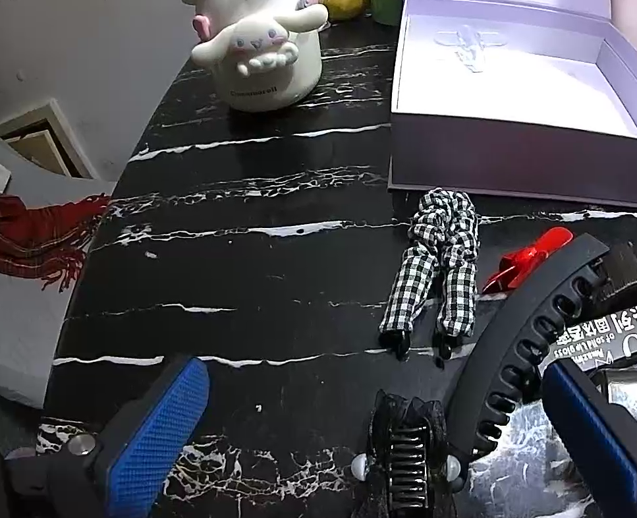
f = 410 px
I'm wondering how far the open lilac gift box near (538, 151) is from the long black toothed hair clip near (525, 343). I need it in centimeters. Use a full sentence.
The straight-line distance between the long black toothed hair clip near (525, 343) and the open lilac gift box near (538, 151) is 12.0 centimetres.
I'm wondering how far the black marble table near (255, 296) is from the white cartoon kettle near (258, 53). I need it in centimeters. Use a full sentence.
The straight-line distance between the white cartoon kettle near (258, 53) and the black marble table near (255, 296) is 16.7 centimetres.
I'm wondering how far the surface at (116, 375) is from the surface at (411, 265). I need it in centimeters. Use a full sentence.
The straight-line distance between the surface at (411, 265) and the surface at (116, 375) is 17.3 centimetres.
